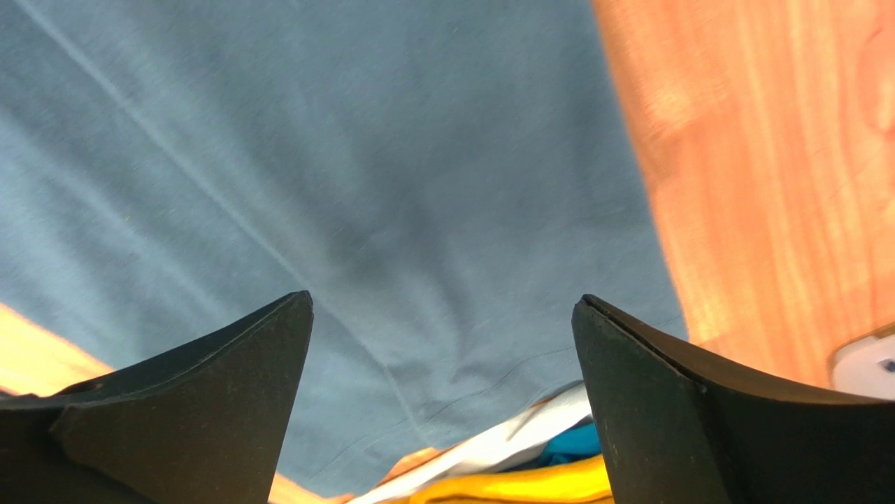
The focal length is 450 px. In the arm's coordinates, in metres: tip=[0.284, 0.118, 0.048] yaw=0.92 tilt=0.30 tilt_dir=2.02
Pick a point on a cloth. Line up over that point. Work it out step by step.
Cloth: at (359, 151)
Spot straight below the gripper: (428, 243)
Gap right in the image ~ -0.022 m
Gap up in the image ~ 0.041 m
Image right, in the arm's axes = (cos(yaw), sin(yaw)) = (cos(0.92), sin(0.92)) = (0.606, 0.796)
Image up, in the arm's axes = (-sin(yaw), cos(yaw)) = (-0.796, 0.606)
Move = gap right * image right + gap up * image up = -0.022 * (0.606, 0.796) + 0.041 * (-0.796, 0.606) = (-0.046, 0.007) m
Target = tip + move = (0.284, 0.118) + (-0.046, 0.007) = (0.238, 0.125) m
Distance to move = sqrt((-0.046)**2 + 0.007**2) = 0.047 m
Lined up before moving (within 0.02 m)? 0.047 >= 0.02, so no
